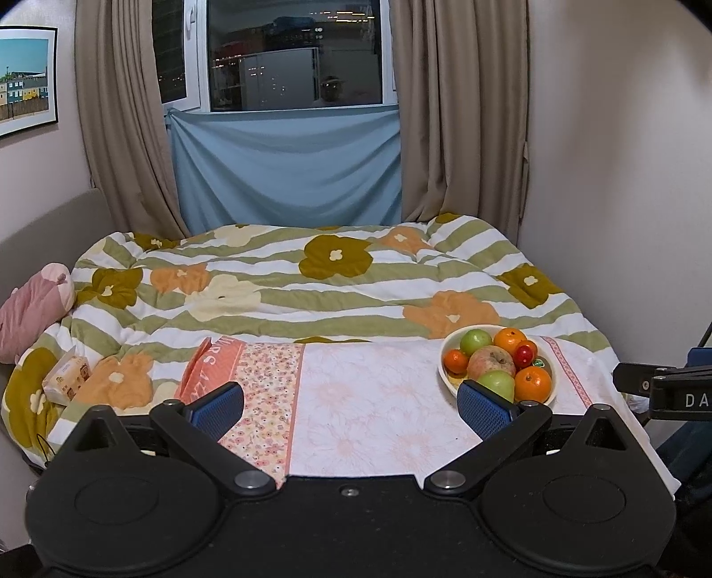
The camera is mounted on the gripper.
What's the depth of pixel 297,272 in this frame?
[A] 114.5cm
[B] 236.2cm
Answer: [A]
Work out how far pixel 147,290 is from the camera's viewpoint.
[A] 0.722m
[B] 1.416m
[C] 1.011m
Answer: [C]
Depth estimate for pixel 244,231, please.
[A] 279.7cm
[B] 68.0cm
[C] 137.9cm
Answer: [C]
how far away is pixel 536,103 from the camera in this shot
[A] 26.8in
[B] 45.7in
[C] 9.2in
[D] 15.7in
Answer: [B]
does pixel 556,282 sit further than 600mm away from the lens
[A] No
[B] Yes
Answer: [B]
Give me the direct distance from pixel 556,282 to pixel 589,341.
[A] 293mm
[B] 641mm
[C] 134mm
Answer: [B]
